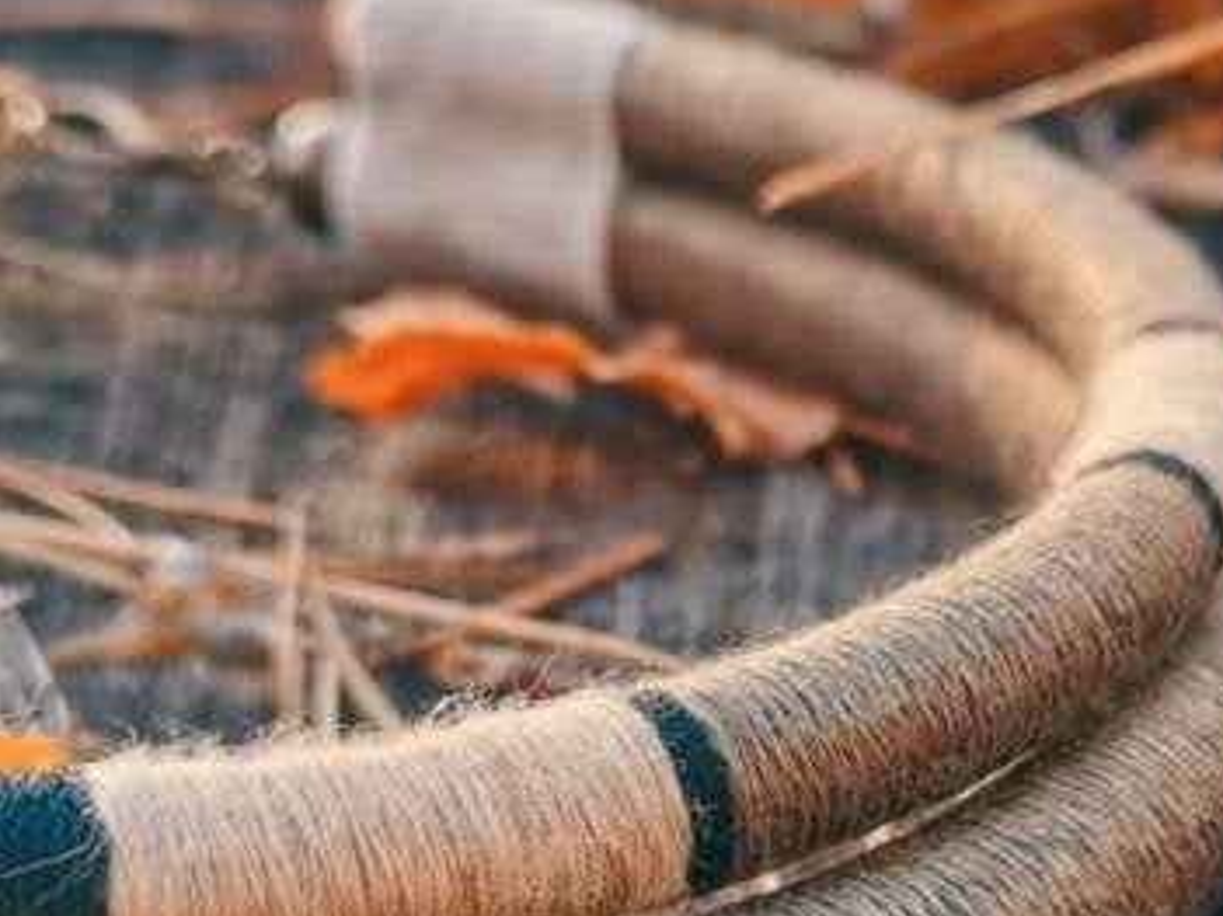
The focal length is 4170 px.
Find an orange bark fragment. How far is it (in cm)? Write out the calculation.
Pixel: (559, 360)
Edge pixels: (336, 339), (841, 412)
Apparent span = sqrt((841 - 336)**2 + (412 - 339)**2) = 510 px
True span ~ 3.6 cm
Depth = focal length * true span / apparent span = 4170 * 3.6 / 510 = 29.4 cm
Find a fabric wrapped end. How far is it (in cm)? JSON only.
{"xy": [479, 134], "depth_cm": 30.0}
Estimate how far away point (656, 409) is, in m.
0.30
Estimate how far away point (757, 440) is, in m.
0.29
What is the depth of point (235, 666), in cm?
26.5
